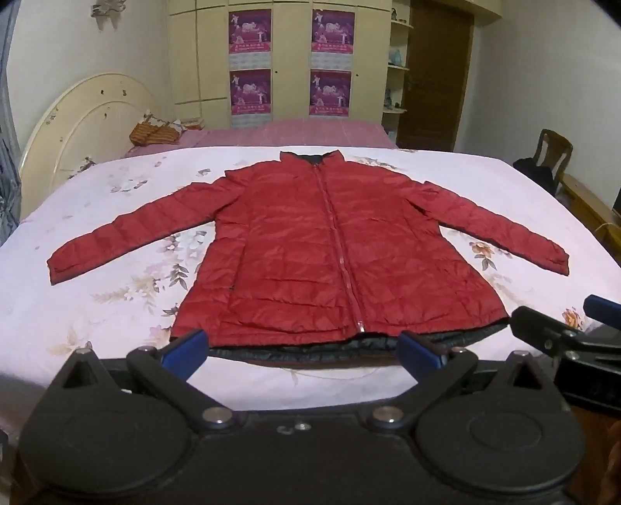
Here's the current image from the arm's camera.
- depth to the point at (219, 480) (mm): 44
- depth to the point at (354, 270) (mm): 382
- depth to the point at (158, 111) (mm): 1887
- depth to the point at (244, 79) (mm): 2122
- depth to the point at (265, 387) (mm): 265
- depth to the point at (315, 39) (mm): 1910
